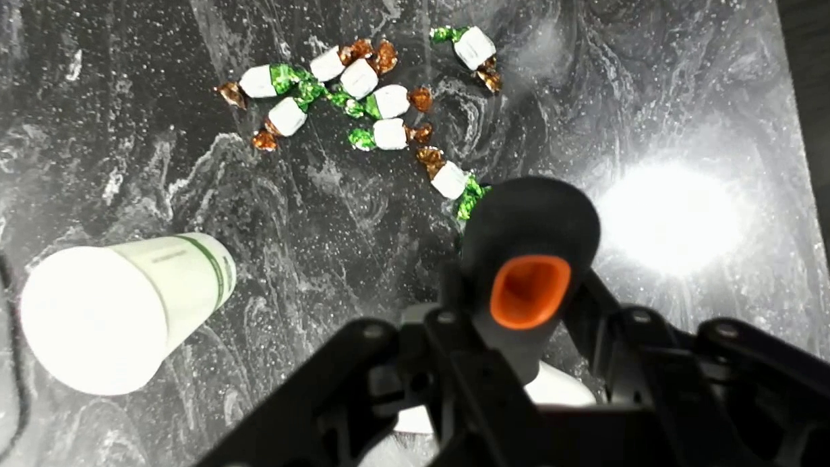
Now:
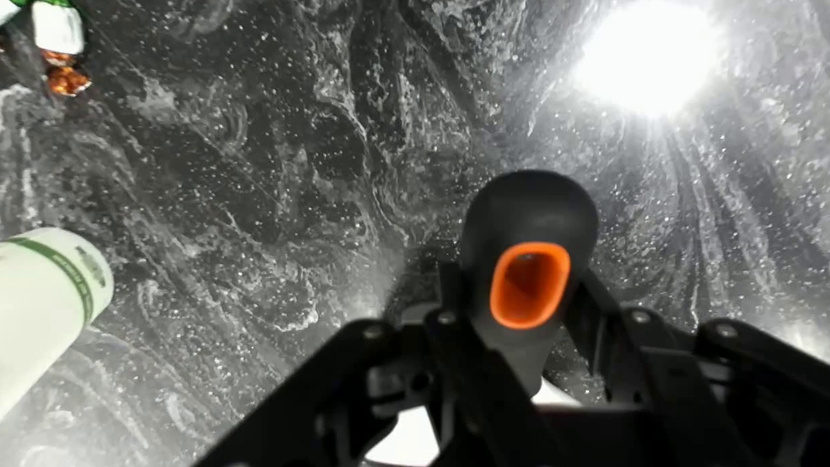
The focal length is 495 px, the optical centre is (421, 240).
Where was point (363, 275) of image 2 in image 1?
hidden
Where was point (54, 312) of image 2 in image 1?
[204, 303]
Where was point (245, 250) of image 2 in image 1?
[343, 299]
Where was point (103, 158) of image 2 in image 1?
[270, 200]
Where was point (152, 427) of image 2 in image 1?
[204, 413]
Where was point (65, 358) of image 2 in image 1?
hidden
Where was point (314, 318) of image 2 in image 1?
hidden
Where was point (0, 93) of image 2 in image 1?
[220, 134]
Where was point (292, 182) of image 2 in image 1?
[400, 262]
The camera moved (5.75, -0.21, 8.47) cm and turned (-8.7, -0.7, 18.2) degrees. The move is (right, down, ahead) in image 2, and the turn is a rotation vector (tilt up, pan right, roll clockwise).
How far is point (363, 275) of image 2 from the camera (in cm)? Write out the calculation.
Match in image 1: hidden, so can't triangulate
Estimated depth ≈ 29.6 cm
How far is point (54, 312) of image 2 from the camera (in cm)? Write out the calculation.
Match in image 1: (204, 303)
Lens distortion: small
Without the rotation = (204, 303) rotated by (8.7, 0.7, -18.2) degrees = (233, 291)
Shift in x = 233 - 54 = 179 px
Pixels from centre = 233 - 421 = -188 px
Depth = (focal length × move right - pixels from centre × move ahead) / shift = (495 × 5.75 - (-188) × 8.47) / 179 = (2846.25 - (-1592.36)) / 179 = 4438.61 / 179 = 24.8 cm
